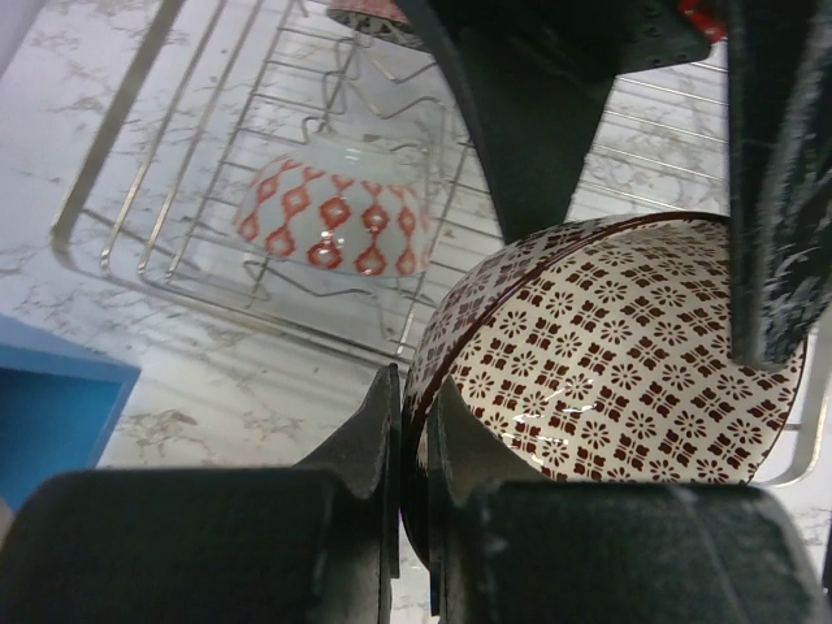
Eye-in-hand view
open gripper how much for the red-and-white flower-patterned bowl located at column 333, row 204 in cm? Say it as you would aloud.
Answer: Ten centimetres
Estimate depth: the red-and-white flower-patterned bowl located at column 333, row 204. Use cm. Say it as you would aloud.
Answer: Twenty-five centimetres
